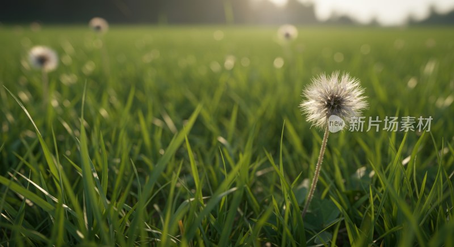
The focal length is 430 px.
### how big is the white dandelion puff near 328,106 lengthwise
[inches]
4.0 inches.

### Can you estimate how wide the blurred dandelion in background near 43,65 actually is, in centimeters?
4.0 centimeters.

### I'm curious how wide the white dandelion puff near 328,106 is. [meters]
0.039 meters.

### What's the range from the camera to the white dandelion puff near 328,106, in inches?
11.6 inches.

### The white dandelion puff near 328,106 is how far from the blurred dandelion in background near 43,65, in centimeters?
48.8 centimeters.

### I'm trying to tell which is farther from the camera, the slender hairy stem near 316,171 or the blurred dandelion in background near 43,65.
The blurred dandelion in background.

